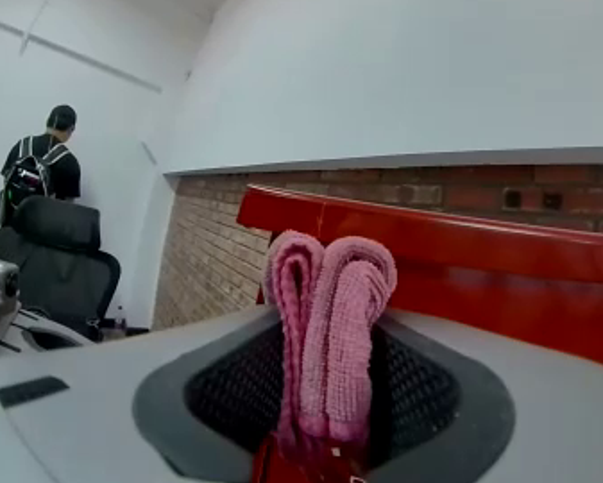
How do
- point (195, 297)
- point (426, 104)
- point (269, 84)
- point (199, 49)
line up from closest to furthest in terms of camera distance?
point (426, 104) < point (269, 84) < point (195, 297) < point (199, 49)

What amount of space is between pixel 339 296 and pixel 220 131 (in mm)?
1343

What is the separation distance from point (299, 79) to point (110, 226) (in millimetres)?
2068

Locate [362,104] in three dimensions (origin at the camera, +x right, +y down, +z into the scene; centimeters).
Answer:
(14.4, -32.4, 57.7)

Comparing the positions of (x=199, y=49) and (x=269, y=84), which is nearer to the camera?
(x=269, y=84)

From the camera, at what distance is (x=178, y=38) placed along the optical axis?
77.14 inches

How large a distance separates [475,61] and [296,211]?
19.84 inches

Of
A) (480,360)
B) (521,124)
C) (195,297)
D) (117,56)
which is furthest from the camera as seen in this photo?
(117,56)

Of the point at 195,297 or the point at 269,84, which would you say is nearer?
the point at 269,84

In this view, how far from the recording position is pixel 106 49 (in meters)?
1.64

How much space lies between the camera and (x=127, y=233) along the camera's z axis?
214.1 cm

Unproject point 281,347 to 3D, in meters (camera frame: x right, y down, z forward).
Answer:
(-0.007, 0.037, 0.095)

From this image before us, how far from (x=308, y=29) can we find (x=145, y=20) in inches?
81.00

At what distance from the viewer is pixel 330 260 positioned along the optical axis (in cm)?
9.0

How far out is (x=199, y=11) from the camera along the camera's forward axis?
1973 mm

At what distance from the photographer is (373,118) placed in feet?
1.80

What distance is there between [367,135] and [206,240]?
1.21 m

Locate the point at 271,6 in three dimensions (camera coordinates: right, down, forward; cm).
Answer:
(-19.9, -123.3, 109.5)

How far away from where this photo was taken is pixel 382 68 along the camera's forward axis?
0.54 meters

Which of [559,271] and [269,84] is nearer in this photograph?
[559,271]

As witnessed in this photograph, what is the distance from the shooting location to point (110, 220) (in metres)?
2.04

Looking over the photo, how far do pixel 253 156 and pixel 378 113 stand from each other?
53.9 cm

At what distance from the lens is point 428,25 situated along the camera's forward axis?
1.434ft
